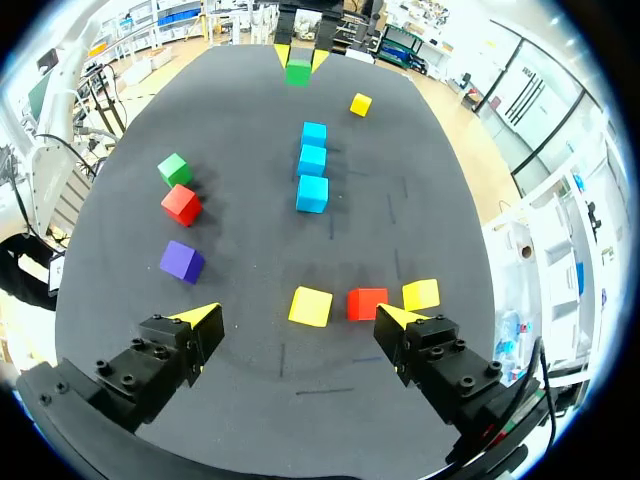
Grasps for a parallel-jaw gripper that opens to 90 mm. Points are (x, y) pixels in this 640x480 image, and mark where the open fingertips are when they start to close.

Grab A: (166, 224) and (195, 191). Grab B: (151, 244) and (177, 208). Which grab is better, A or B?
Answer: A

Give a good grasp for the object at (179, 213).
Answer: [[168, 230], [199, 189]]

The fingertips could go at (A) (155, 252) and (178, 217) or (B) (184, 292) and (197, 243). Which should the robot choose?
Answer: B

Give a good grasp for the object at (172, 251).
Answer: [[175, 285], [197, 246]]

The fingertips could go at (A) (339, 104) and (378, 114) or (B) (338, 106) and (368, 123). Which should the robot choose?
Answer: A

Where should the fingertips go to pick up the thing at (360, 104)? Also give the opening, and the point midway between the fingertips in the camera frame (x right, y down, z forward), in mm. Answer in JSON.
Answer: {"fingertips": [[347, 102], [372, 114]], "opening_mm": 51, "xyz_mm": [102, -236, 341]}

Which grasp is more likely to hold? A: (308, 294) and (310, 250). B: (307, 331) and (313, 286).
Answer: B

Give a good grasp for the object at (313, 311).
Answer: [[281, 302], [333, 313]]

